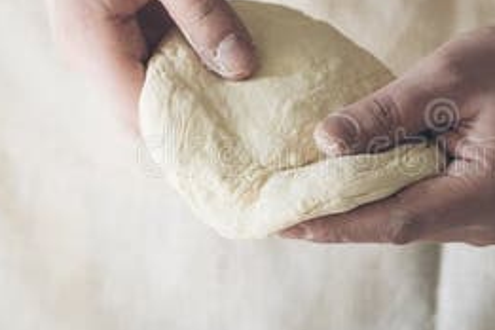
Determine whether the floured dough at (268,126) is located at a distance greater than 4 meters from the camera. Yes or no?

No.

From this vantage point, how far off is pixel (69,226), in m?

About 1.81 meters.

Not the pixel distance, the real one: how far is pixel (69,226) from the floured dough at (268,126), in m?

About 0.26 meters.

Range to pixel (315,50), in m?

About 1.60 meters.

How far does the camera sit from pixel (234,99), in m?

About 1.59 meters.

